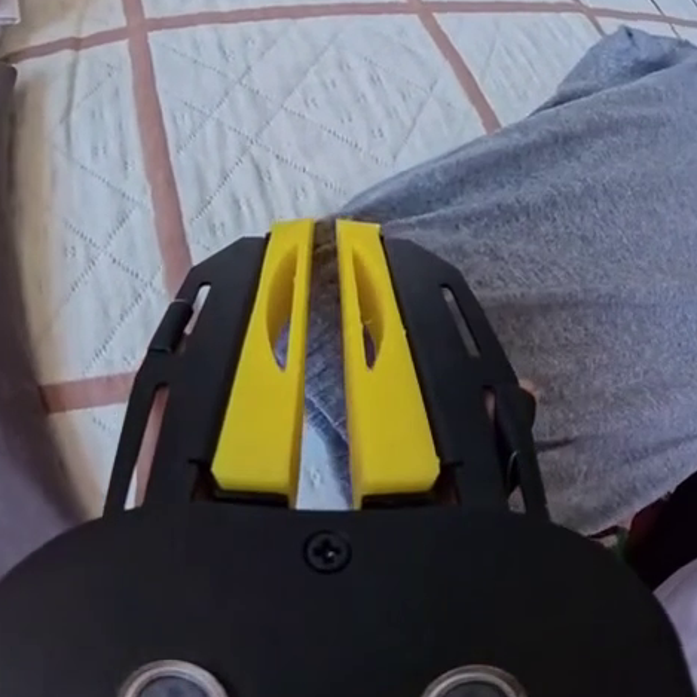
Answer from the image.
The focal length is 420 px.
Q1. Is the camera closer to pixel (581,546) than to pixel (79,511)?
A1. Yes

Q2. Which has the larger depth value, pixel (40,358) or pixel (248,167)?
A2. pixel (248,167)

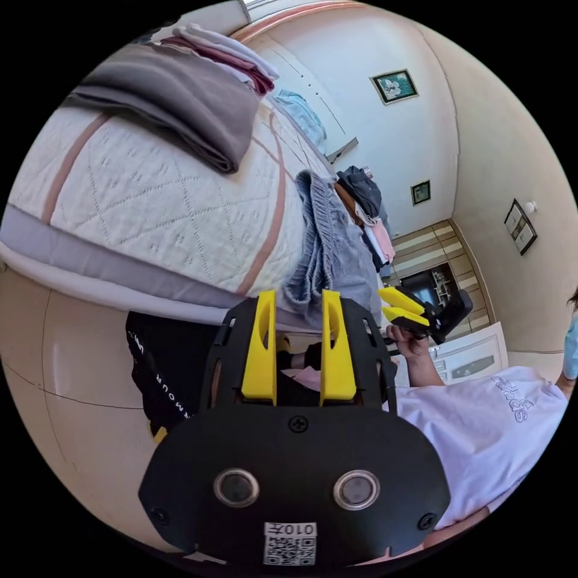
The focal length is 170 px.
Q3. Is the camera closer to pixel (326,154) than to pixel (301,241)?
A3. No

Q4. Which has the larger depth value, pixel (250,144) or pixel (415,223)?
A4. pixel (415,223)

